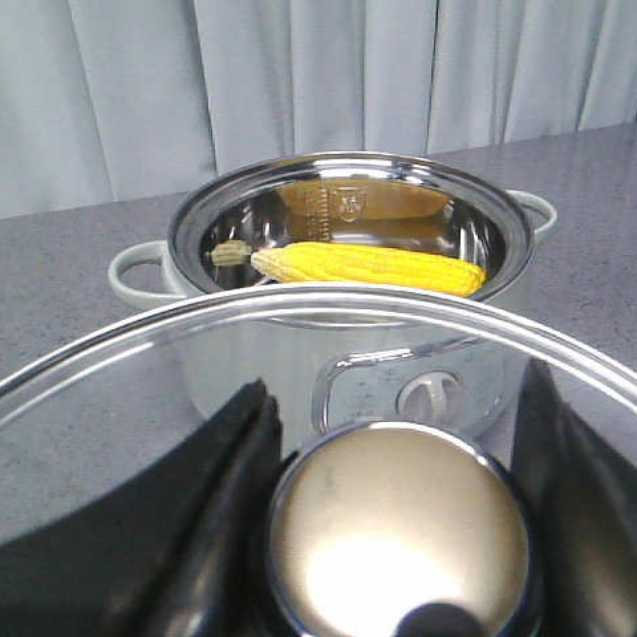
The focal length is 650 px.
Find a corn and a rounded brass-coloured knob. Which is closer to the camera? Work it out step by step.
Corn: at (370, 270), depth ~ 45.8 cm
Rounded brass-coloured knob: at (401, 524), depth ~ 9.1 cm
Compare the depths: 9.1 < 45.8
Closer to the camera: rounded brass-coloured knob
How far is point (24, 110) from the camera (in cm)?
64.2
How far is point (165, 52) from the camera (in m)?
0.671
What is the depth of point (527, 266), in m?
0.392
